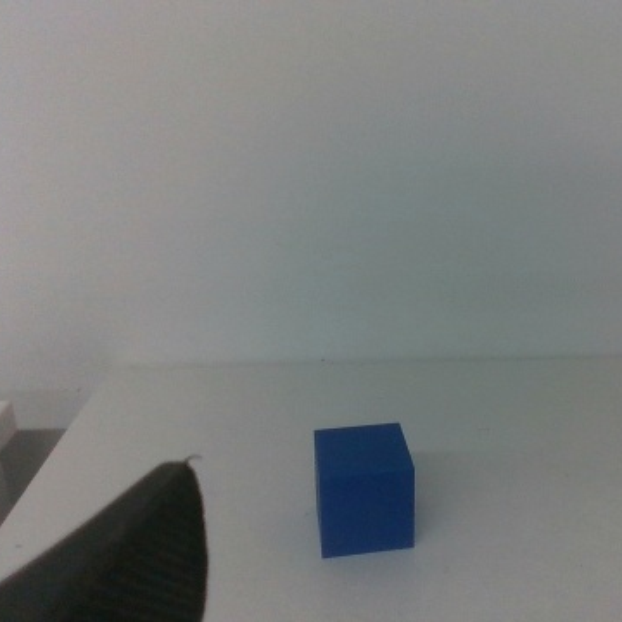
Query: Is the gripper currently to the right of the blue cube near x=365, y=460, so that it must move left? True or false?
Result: True
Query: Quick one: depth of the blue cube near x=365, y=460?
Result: 41.6 cm
